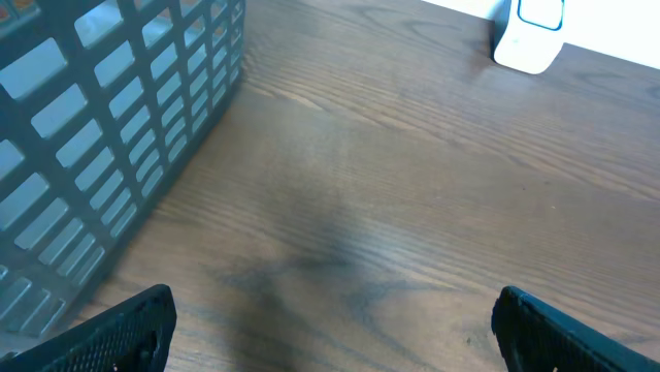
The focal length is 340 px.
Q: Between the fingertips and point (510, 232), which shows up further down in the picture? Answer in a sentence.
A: In the picture, the fingertips appear further down.
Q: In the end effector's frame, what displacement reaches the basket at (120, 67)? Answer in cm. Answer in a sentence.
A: Travel 10.8 cm to the left, 5.2 cm up and 10.8 cm forward.
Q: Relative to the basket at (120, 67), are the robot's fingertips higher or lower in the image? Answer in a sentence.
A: The robot's fingertips are lower in the image.
